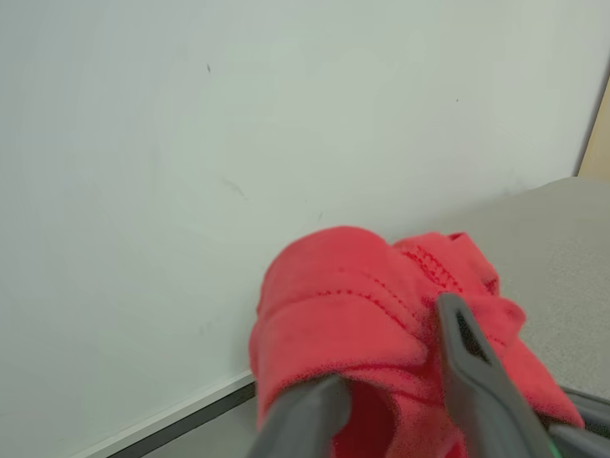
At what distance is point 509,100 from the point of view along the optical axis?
3.324 feet

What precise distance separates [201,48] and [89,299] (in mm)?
355

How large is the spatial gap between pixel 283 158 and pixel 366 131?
0.598ft

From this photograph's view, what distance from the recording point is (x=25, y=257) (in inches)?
20.97

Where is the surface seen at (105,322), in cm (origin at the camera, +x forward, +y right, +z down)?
(60.9, -27.1, 13.1)

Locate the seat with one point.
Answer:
(603,265)

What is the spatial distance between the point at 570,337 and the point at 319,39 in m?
0.559

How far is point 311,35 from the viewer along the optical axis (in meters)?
0.651

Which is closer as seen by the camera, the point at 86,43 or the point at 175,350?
the point at 86,43

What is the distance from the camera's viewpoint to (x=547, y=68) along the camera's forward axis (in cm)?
107.4

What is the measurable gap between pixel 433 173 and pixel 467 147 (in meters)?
0.134

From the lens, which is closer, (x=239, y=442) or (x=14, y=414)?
(x=14, y=414)

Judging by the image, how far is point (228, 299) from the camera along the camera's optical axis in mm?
715

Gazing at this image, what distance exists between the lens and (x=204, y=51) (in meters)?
0.575

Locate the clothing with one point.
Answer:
(343, 298)

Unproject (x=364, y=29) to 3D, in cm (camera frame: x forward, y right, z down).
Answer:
(69.9, 9.9, -32.6)

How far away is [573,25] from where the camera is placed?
1085 millimetres

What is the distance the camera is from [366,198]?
2.722 feet

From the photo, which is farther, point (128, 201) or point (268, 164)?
point (268, 164)
